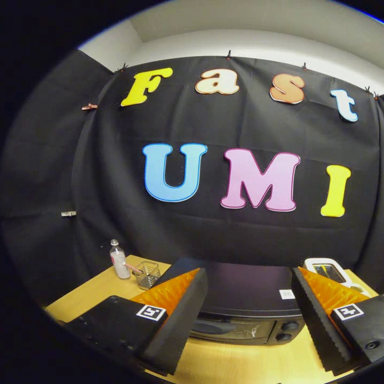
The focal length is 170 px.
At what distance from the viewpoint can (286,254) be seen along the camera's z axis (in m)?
0.738

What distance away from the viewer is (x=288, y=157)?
2.427 feet

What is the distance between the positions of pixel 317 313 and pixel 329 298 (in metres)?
0.018

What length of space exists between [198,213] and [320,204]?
624 mm

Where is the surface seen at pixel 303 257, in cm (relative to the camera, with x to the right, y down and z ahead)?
(55.8, 40.3, 71.9)

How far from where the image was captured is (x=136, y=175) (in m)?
0.898

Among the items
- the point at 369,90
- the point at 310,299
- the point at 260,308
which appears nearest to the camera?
the point at 310,299

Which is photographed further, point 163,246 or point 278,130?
point 163,246

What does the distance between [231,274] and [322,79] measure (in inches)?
53.96

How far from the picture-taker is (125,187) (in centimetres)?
90.0

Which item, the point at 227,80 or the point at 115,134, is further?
the point at 115,134

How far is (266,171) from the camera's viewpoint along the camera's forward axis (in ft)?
2.503

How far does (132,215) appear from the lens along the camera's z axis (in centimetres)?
87.9

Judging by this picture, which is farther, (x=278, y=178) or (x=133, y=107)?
(x=133, y=107)

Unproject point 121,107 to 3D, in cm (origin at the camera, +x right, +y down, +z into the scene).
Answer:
(-50.8, -60.4, 94.0)

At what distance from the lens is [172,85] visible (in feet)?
2.875

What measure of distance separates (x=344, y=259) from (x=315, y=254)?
24.5 cm

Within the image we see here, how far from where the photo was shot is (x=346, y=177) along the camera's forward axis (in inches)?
26.28

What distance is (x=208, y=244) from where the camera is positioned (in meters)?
0.818

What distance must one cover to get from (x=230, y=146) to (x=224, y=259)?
0.639 meters

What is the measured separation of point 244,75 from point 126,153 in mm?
837

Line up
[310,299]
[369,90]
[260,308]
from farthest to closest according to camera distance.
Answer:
1. [369,90]
2. [260,308]
3. [310,299]

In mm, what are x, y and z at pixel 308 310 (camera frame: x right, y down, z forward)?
(62, 84, 64)
